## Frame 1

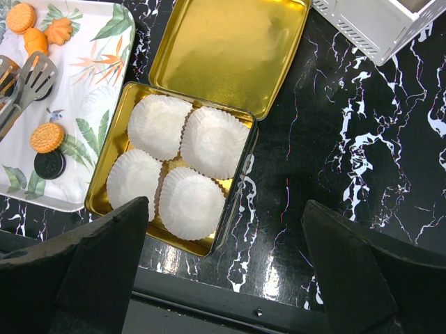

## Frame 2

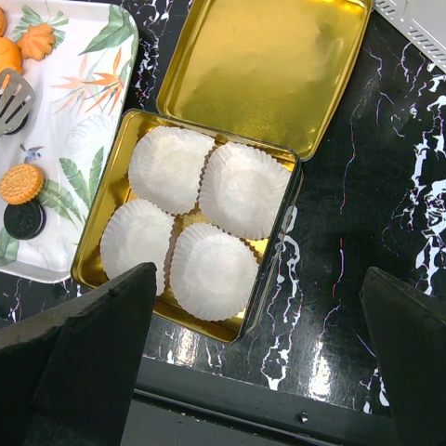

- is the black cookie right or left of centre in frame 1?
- left
